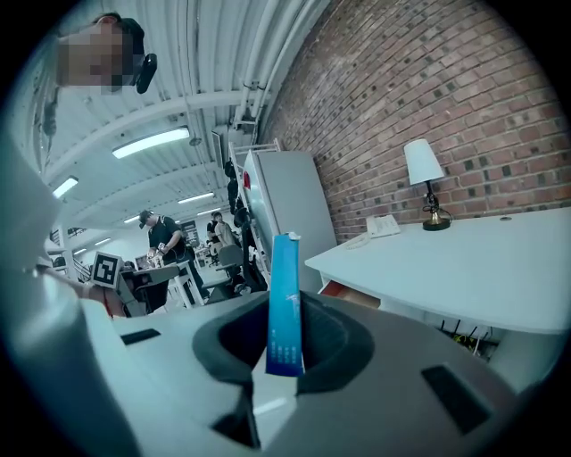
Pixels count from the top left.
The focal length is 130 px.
Am I right that the surface at (281,160) is closer to the camera than the surface at (266,263), or not? True or false?
True.

If I'm looking through this camera, how far away is the surface at (389,153)? Use metres.
0.587 metres from the camera.

How far would I have to move to get from the surface at (270,159) to the surface at (184,279) in a straight line? Use metres.
They're about 1.898 metres apart.

